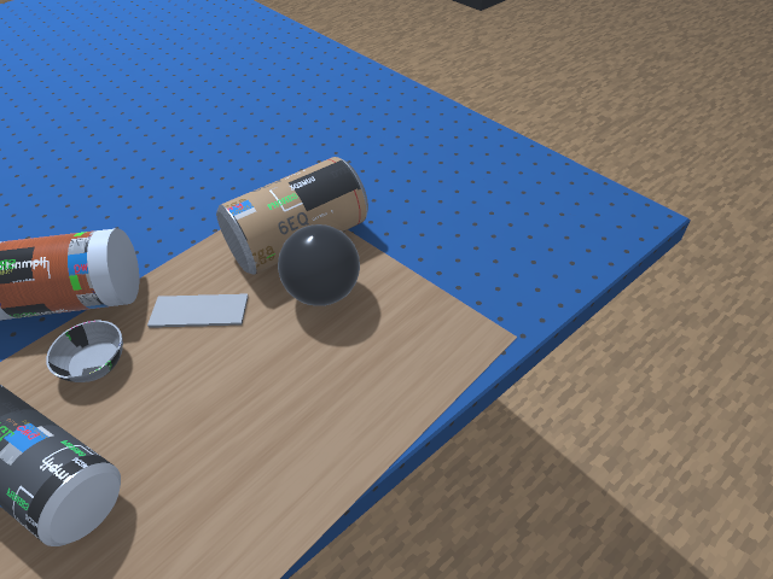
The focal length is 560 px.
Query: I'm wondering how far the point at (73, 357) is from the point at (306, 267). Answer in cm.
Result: 20.1
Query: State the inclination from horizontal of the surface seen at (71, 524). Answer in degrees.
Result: 90
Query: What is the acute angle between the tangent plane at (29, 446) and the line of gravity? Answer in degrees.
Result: 77
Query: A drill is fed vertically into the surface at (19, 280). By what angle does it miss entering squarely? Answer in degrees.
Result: 50
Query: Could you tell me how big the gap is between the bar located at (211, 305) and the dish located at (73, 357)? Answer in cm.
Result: 2.3
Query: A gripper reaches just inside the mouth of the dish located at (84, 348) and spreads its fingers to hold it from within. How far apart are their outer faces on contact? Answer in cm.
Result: 5.2
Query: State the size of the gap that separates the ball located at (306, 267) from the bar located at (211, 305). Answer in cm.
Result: 3.9
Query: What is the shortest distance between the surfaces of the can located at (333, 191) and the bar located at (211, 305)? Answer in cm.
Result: 1.8
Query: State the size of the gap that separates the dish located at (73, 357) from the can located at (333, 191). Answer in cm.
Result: 11.1
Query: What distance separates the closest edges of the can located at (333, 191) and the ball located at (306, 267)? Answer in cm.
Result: 0.5
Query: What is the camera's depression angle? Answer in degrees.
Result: 47
